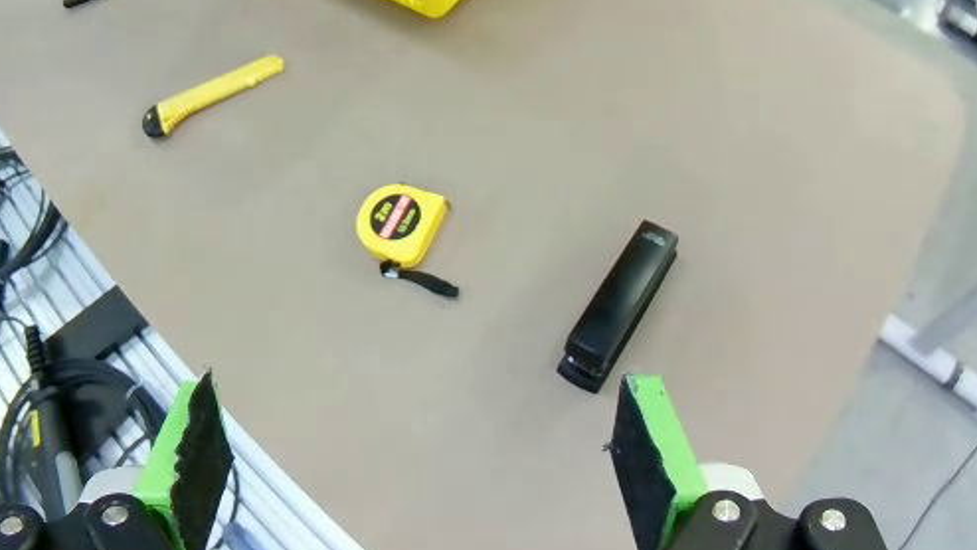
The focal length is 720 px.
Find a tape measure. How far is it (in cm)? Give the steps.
Location: (400, 216)
Edges: (398, 184), (409, 280)
Size in the image = √((409 − 398)² + (280 − 184)²) = 97 px
Physical size ≈ 7.4 cm
Depth = focal length × physical size ÷ size in the image = 720 × 7.4 ÷ 97 = 54.9 cm
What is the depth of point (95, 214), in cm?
61.8
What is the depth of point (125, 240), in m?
0.596
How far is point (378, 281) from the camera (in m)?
0.529
